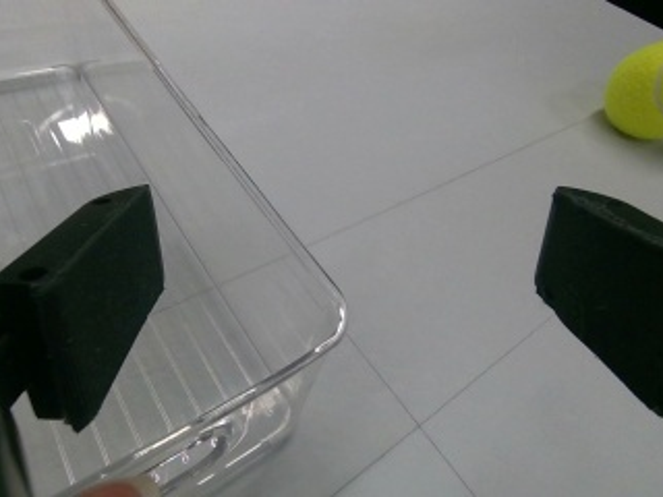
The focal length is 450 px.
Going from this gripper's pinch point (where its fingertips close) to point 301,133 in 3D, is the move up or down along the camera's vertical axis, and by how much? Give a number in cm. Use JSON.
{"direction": "up", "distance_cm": 6.4}

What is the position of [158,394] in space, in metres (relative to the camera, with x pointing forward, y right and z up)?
(0.155, -0.060, -0.051)

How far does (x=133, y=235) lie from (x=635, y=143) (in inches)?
14.84

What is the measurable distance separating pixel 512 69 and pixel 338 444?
1.137 feet

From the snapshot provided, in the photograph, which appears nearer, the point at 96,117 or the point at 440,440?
the point at 440,440

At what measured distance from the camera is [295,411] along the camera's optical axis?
0.16 metres

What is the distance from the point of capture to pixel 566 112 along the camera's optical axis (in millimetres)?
350

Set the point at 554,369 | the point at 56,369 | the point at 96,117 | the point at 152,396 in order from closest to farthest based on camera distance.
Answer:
the point at 56,369, the point at 152,396, the point at 554,369, the point at 96,117

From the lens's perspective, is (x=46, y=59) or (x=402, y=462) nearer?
(x=402, y=462)

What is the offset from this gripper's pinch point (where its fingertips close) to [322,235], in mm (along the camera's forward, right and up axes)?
(111, -7, 2)

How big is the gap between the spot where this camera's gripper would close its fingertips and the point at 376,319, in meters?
0.10

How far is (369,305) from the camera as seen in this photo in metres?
0.20

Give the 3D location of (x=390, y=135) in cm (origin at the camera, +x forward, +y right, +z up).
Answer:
(28.4, 3.7, 7.1)

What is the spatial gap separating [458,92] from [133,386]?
0.29m

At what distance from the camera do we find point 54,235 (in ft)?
0.24

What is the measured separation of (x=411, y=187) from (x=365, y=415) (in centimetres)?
13.5

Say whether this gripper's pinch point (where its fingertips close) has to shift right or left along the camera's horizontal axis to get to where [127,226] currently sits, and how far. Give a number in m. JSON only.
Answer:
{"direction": "left", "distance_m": 0.041}

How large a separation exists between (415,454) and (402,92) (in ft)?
0.80

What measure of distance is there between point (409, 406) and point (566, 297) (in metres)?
0.10

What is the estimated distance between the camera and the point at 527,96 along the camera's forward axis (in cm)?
35.5

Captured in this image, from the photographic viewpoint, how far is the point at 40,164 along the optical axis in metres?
0.21

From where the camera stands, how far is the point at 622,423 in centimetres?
18.8

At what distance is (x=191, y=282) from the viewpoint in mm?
187

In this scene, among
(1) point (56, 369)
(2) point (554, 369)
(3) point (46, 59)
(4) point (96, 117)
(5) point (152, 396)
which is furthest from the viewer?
(3) point (46, 59)

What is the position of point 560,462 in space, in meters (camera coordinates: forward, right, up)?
(0.172, 0.087, -0.082)

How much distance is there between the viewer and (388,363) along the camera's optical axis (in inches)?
7.21

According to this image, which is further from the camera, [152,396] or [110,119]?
[110,119]
